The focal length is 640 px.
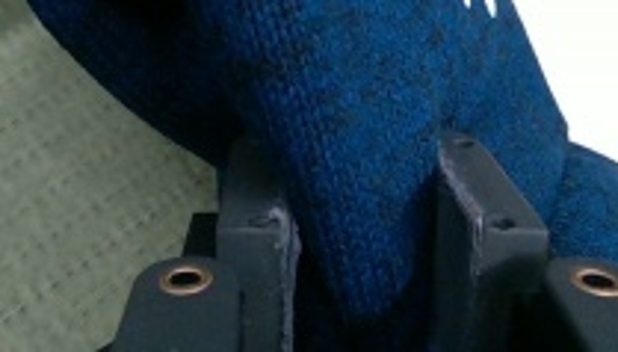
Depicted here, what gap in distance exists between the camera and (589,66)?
0.49 meters

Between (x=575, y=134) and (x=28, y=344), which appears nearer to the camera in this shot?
(x=28, y=344)

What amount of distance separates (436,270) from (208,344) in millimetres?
41

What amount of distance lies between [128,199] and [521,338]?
0.34 m

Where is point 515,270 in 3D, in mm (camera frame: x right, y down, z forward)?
(25, 11, 78)

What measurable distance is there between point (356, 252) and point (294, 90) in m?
0.02

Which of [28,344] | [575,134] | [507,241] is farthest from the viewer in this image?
[575,134]

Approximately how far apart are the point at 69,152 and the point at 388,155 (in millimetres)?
348

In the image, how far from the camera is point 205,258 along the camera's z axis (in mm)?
76

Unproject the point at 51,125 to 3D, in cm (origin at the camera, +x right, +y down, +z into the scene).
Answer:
(-16.3, -3.2, 40.0)

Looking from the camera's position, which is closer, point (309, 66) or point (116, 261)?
point (309, 66)

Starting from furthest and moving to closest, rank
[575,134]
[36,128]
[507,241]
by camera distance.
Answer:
[575,134]
[36,128]
[507,241]

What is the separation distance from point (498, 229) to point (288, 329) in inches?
1.13

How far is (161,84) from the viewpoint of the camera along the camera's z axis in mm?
104

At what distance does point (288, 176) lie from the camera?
0.276 ft

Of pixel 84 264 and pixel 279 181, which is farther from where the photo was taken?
pixel 84 264

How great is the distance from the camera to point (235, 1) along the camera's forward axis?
78mm

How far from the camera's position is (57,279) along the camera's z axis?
14.71 inches

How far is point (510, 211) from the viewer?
80mm

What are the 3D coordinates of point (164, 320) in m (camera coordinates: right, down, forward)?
(-0.015, 0.015, 0.065)

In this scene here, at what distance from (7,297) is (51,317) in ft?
0.09

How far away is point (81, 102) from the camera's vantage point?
407mm

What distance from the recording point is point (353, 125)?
0.08 meters
